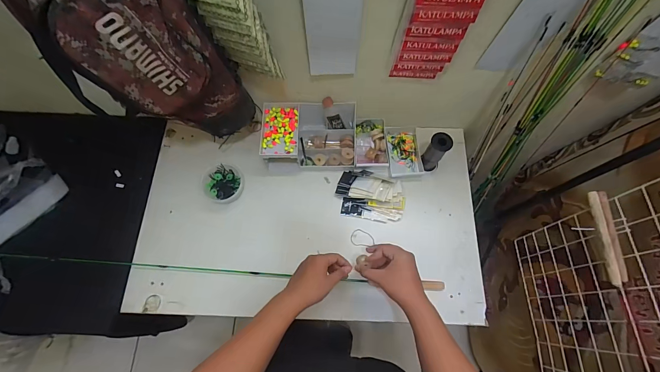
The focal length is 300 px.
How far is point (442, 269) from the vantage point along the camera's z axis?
716mm

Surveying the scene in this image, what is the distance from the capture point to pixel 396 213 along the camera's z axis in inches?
28.90

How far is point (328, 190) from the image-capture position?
2.532ft

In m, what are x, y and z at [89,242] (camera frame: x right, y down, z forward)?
(-0.584, 0.136, 0.733)

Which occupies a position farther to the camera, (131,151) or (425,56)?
(131,151)

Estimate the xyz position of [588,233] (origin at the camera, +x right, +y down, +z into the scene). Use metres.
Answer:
(0.583, 0.107, 0.681)

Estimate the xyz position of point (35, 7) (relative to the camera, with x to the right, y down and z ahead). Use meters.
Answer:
(-0.349, -0.211, 0.358)

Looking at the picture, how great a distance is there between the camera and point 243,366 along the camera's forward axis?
1.350 feet

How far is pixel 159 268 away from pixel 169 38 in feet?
1.675

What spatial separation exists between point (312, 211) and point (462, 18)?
1.654 feet

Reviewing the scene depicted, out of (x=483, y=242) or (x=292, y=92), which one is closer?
(x=292, y=92)

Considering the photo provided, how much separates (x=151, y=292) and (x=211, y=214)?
212 mm

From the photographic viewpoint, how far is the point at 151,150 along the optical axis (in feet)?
2.634

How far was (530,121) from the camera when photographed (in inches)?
24.77

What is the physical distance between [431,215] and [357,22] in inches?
18.28

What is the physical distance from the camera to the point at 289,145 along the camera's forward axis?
723 millimetres

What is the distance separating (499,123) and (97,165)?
97.5 centimetres

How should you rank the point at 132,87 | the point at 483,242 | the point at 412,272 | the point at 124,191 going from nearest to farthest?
the point at 132,87
the point at 412,272
the point at 124,191
the point at 483,242

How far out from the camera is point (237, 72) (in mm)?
633

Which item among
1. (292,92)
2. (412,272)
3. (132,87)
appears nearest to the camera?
(132,87)

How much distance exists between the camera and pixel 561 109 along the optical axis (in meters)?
0.654

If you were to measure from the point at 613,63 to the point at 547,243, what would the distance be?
18.38 inches

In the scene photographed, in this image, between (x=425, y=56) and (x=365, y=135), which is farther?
(x=365, y=135)
